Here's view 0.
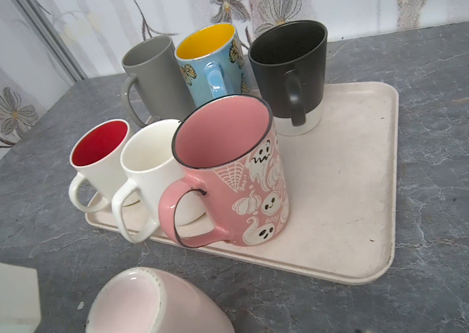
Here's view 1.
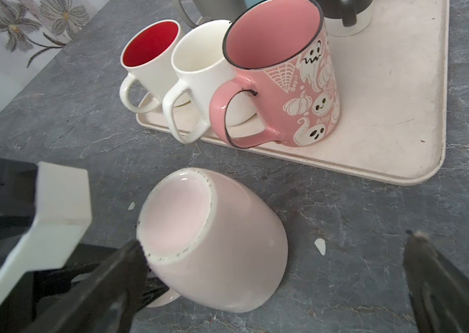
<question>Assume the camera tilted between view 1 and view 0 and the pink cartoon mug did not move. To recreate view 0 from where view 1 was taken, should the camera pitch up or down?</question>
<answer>up</answer>
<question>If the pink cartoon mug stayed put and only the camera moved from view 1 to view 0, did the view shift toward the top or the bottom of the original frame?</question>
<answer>the top</answer>
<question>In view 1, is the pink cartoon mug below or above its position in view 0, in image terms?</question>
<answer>above</answer>
